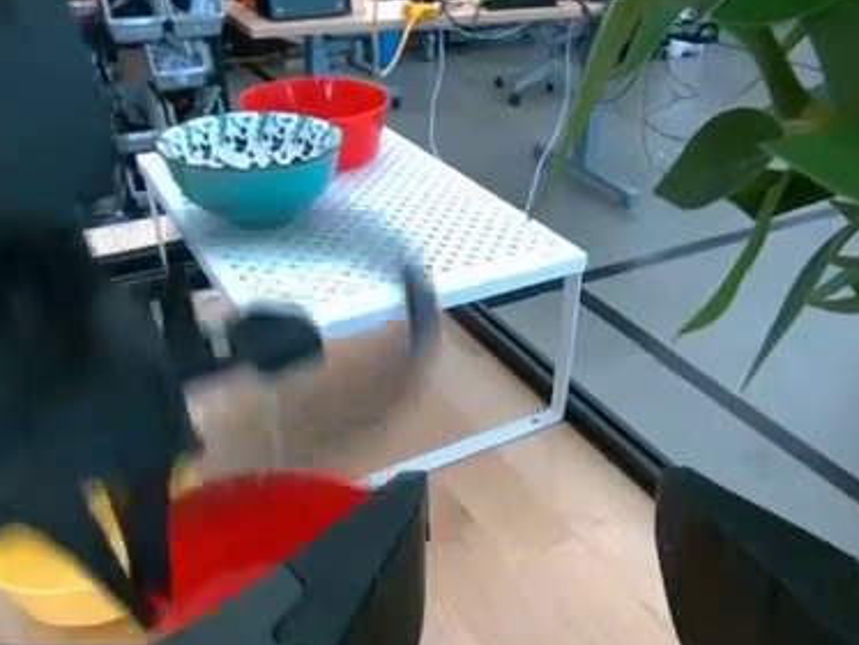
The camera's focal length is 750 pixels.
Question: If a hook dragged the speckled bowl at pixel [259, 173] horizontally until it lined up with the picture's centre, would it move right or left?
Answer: right

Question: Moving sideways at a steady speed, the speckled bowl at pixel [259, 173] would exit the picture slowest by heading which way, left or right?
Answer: right

